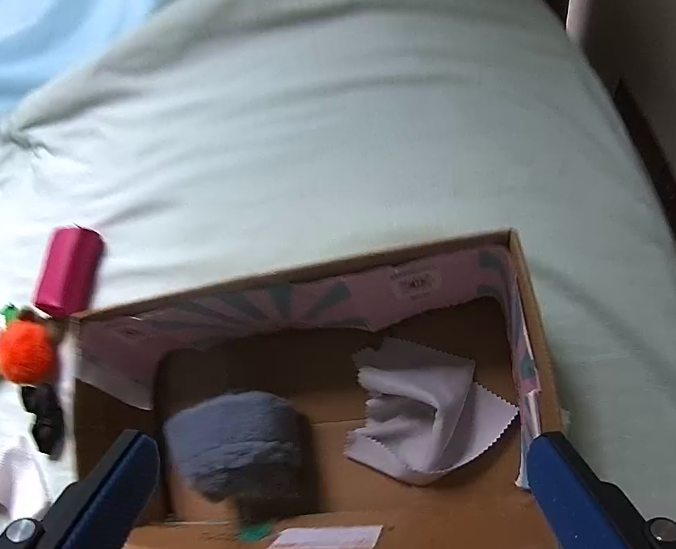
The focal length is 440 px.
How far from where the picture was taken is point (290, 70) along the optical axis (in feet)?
1.454

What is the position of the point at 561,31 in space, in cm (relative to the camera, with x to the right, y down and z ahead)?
(23.3, -26.2, 36.4)

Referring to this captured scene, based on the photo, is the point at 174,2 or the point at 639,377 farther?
the point at 174,2

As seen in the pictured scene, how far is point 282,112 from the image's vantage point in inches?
16.71

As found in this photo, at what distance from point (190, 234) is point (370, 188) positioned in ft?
0.587

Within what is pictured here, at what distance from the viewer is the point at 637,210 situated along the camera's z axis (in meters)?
0.285

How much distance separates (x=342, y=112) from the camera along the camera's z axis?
0.402m

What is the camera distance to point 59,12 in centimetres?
71.2

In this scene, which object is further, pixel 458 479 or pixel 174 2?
pixel 174 2

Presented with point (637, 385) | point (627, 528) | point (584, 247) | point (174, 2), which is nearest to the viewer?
point (627, 528)

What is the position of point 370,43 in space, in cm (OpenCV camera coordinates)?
(3.4, -25.0, 42.4)

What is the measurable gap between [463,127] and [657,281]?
0.208m

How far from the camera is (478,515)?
22.2 cm

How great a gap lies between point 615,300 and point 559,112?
17.7 centimetres

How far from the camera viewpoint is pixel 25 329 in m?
0.392

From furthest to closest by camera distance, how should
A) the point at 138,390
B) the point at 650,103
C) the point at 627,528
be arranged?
the point at 650,103, the point at 138,390, the point at 627,528

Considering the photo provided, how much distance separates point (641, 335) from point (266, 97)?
41.7cm

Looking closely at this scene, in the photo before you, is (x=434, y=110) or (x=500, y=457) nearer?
(x=500, y=457)

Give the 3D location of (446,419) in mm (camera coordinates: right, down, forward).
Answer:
(68, 89, 255)

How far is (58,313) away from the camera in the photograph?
0.411 m

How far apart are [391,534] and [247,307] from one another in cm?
16.9

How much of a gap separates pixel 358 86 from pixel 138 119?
293 mm

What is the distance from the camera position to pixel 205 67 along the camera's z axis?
489 millimetres
